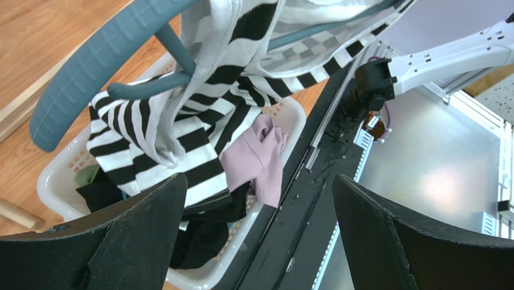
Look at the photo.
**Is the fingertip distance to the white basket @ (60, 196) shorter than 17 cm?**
No

